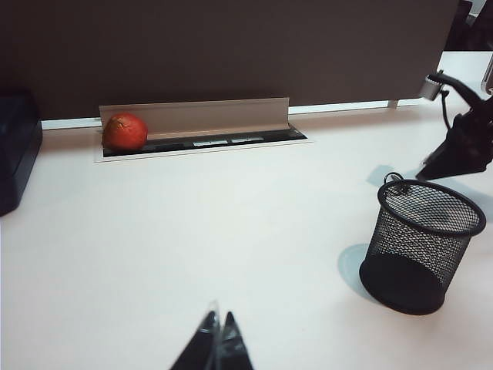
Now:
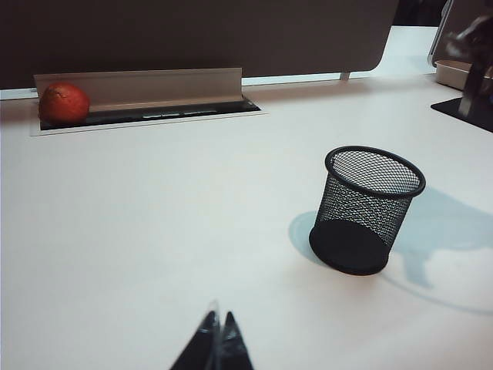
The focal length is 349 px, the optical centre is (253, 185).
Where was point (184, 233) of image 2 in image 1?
[233, 261]
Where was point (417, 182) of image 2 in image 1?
[476, 219]
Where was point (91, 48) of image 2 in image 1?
[150, 82]
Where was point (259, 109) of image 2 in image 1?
[305, 137]
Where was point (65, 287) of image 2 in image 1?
[123, 308]
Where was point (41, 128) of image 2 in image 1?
[104, 155]
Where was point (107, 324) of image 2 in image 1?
[161, 347]
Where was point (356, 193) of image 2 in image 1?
[411, 230]
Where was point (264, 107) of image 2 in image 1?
[310, 135]
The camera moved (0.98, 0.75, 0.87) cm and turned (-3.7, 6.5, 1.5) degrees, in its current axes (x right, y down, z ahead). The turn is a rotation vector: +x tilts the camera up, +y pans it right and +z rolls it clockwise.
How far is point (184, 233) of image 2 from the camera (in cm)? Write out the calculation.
Match in image 1: (233, 261)
Lens distortion: small
Corrected for the turn = (233, 261) rotated by (3.7, -6.5, -1.5) degrees = (195, 239)
Disparity in x = 195 - 184 = 11 px
Pixels from centre = 195 - 253 = -58 px
Depth = (focal length * move right - pixels from centre * move ahead) / disparity = (349 * 0.98 - (-58) * 0.87) / 11 = (342.02 - (-50.46)) / 11 = 392.48 / 11 = 35.7 cm
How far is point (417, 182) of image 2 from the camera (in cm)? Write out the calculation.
Match in image 1: (476, 219)
Lens distortion: small
Corrected for the turn = (476, 219) rotated by (3.7, -6.5, -1.5) degrees = (424, 190)
Disparity in y = 190 - 182 = 8 px, too small to triangulate
Depth ~ 31.6 cm
